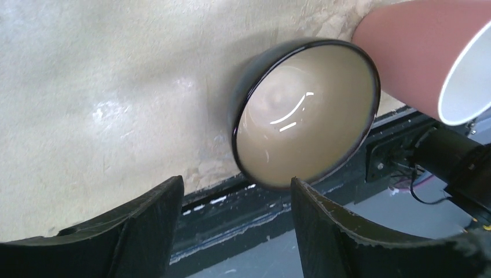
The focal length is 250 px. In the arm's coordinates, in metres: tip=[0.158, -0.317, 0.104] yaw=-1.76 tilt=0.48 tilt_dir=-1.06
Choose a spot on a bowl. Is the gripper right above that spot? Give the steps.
Bowl: pixel (306, 98)
Where the gripper would land: (201, 117)
Offset right in the picture ~ 0.106 m
Offset up in the picture ~ 0.004 m
Picture right, in the arm's axes = (cos(yaw), sin(yaw)) = (cos(-1.76), sin(-1.76)) = (-0.188, -0.982)
Picture up, in the arm's axes = (-sin(yaw), cos(yaw)) = (0.982, -0.188)
Move = offset right * picture right + offset up * picture up = 0.106 * (-0.188, -0.982) + 0.004 * (0.982, -0.188) = (-0.016, -0.105) m
Target = tip + move = (0.158, -0.317) + (-0.016, -0.105) = (0.142, -0.422) m
Length of the move = sqrt((-0.016)**2 + (-0.105)**2) = 0.106 m
Lined up (within 0.02 m)? 0.106 >= 0.02, so no
